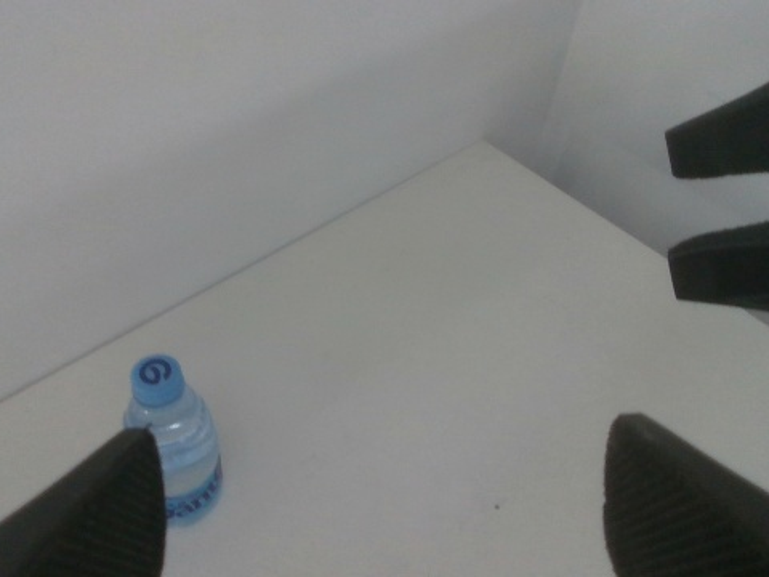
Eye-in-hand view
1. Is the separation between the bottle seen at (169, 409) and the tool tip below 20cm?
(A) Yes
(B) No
(B)
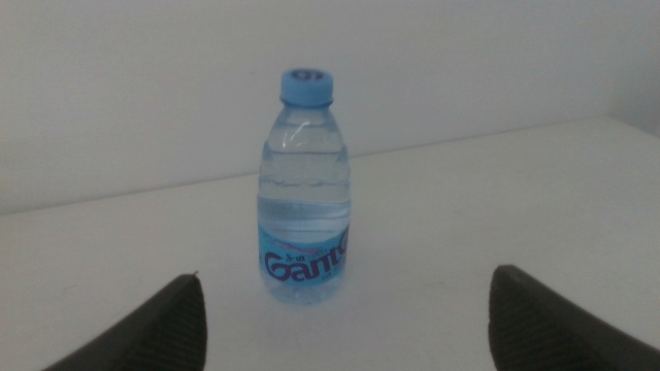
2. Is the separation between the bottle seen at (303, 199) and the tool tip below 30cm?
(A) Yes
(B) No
(A)
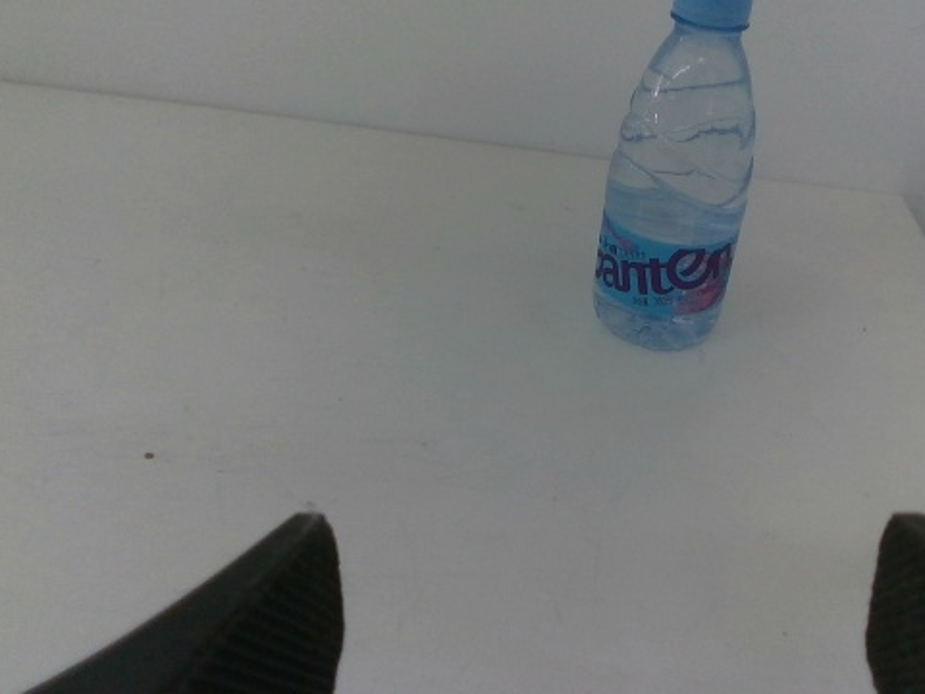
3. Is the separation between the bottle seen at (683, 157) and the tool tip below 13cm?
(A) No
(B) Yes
(A)
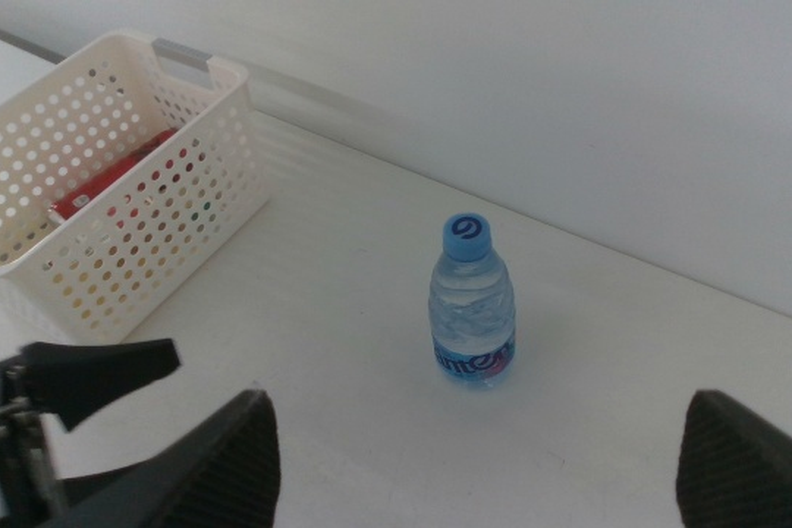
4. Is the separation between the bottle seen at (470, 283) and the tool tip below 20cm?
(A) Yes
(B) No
(B)
